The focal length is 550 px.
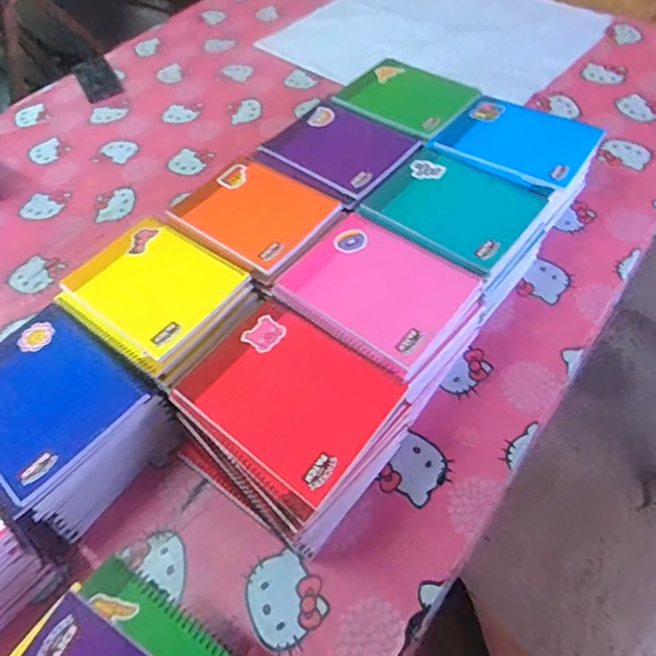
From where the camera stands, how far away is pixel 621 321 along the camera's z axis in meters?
1.701

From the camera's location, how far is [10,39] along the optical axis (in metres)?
2.149

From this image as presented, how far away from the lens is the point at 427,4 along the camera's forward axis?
1193mm

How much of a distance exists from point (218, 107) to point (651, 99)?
853 millimetres

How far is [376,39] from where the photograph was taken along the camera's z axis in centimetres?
121.0

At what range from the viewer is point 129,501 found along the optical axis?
2.182ft

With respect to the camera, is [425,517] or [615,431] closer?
[425,517]

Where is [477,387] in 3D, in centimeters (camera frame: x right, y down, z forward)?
(18.6, 7.1, 68.5)

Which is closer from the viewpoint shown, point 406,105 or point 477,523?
point 477,523

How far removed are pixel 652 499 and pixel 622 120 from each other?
41.61 inches

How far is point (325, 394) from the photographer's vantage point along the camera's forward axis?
1.900 feet

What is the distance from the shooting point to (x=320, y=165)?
2.743 feet

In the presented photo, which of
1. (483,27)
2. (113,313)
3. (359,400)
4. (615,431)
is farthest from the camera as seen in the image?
(615,431)

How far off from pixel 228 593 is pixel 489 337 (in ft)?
1.386

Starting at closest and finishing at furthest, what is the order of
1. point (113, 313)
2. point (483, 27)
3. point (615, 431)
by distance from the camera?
point (113, 313)
point (483, 27)
point (615, 431)

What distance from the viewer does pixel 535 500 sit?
1465 millimetres

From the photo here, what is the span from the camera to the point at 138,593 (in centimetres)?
49.2

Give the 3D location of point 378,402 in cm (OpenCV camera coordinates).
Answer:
(5.2, 7.3, 56.6)

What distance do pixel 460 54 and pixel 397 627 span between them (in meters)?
1.104

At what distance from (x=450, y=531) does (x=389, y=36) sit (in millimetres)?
1081

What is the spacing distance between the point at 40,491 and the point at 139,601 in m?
0.164

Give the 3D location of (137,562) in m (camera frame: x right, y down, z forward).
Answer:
(-0.199, 0.243, 0.622)
